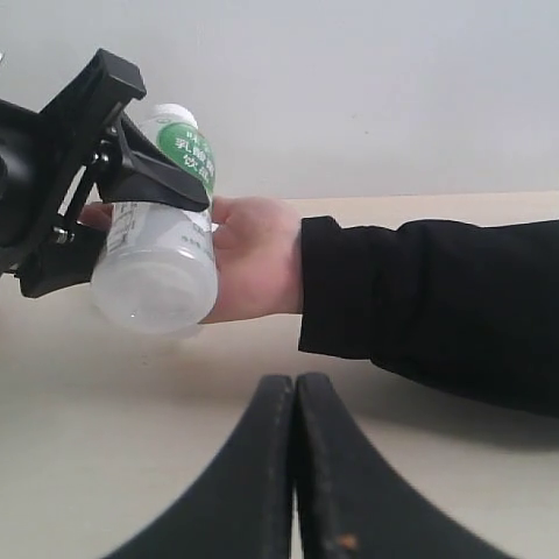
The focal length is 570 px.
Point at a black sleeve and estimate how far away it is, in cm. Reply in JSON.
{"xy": [533, 317], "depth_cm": 32.1}
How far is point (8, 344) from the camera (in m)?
0.469
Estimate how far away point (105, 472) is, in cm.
35.9
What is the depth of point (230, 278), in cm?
33.7
